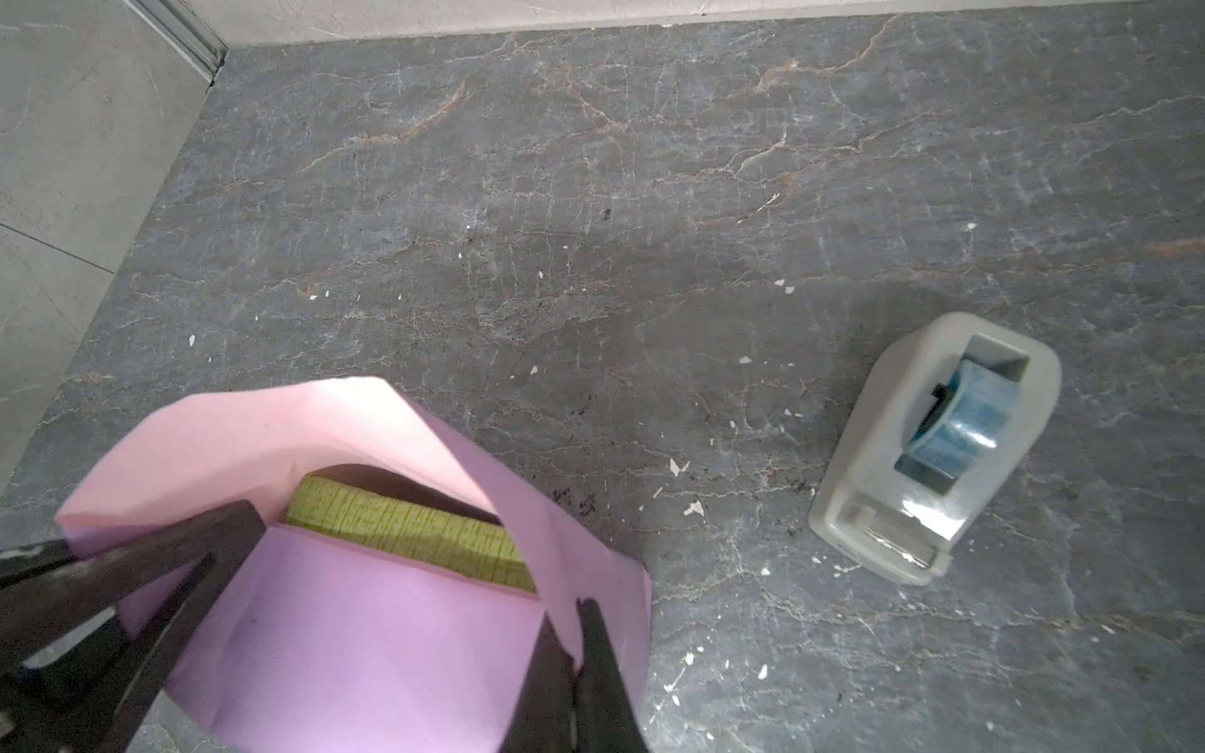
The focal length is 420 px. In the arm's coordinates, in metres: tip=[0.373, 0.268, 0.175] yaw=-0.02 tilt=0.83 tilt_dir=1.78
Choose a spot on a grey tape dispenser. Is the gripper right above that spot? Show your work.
Grey tape dispenser: pixel (960, 393)
Spot straight below the gripper: (639, 564)
Error right in the image ≈ 0.144 m
Error up in the image ≈ 0.068 m
Image right, in the arm's axes = (cos(yaw), sin(yaw)) = (cos(-0.02), sin(-0.02)) = (1.000, -0.020)
Image up, in the arm's axes = (-sin(yaw), cos(yaw)) = (0.020, 1.000)
Move = error right * image right + error up * image up = 0.144 * (1.000, -0.020) + 0.068 * (0.020, 1.000) = (0.145, 0.065) m
New position = tip + move = (0.373, 0.268) + (0.145, 0.065) = (0.518, 0.333) m
Length of the move = sqrt(0.145^2 + 0.065^2) = 0.159 m
Lined up (within 0.02 m)? 0.159 >= 0.02, so no
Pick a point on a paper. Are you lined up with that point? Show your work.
Paper: pixel (349, 649)
Spot straight below the gripper: (639, 564)
Error right in the image ≈ -0.078 m
Error up in the image ≈ -0.016 m
Image right, in the arm's axes = (cos(yaw), sin(yaw)) = (cos(-0.02), sin(-0.02)) = (1.000, -0.020)
Image up, in the arm's axes = (-sin(yaw), cos(yaw)) = (0.020, 1.000)
Move = error right * image right + error up * image up = -0.078 * (1.000, -0.020) + (-0.016) * (0.020, 1.000) = (-0.078, -0.014) m
New position = tip + move = (0.373, 0.268) + (-0.078, -0.014) = (0.295, 0.254) m
Length of the move = sqrt((-0.078)^2 + (-0.014)^2) = 0.079 m
Lined up (within 0.02 m)? 0.079 >= 0.02, so no
